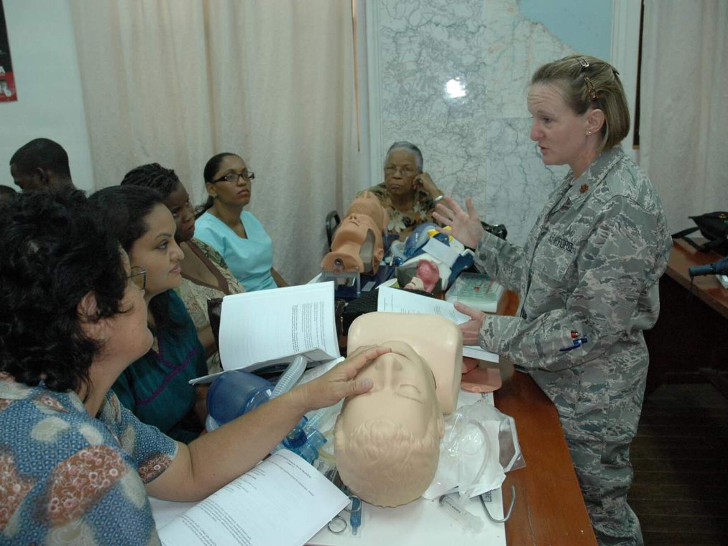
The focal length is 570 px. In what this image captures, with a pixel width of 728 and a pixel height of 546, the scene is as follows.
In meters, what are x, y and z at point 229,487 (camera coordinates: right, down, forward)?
(-0.27, 0.43, 1.15)

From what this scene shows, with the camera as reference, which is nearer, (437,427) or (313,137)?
(437,427)

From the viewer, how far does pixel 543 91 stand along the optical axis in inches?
66.3

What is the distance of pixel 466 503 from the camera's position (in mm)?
1156

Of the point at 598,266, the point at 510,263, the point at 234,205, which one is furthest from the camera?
the point at 234,205

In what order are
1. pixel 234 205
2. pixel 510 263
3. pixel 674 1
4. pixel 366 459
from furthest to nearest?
pixel 674 1 > pixel 234 205 > pixel 510 263 > pixel 366 459

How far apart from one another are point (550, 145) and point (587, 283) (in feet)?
1.52

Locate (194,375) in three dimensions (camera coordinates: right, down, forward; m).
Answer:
(-0.49, 0.30, 1.63)

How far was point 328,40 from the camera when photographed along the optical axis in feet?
13.1

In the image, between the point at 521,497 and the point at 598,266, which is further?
the point at 598,266

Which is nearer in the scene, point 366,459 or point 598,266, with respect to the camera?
point 366,459

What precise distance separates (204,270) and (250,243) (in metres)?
0.61

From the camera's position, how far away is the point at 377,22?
13.0 ft

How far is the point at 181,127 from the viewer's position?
416 cm

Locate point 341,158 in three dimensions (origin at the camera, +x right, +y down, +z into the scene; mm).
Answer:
(-167, -849, 4232)

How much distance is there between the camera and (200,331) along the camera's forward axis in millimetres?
2084

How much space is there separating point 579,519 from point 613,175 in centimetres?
91

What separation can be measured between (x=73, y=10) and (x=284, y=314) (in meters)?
3.53

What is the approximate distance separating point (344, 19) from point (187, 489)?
3575 millimetres

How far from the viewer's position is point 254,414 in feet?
4.05

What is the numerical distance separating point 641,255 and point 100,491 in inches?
52.5

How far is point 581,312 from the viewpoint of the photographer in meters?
1.56

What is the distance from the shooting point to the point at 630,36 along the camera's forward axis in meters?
3.70
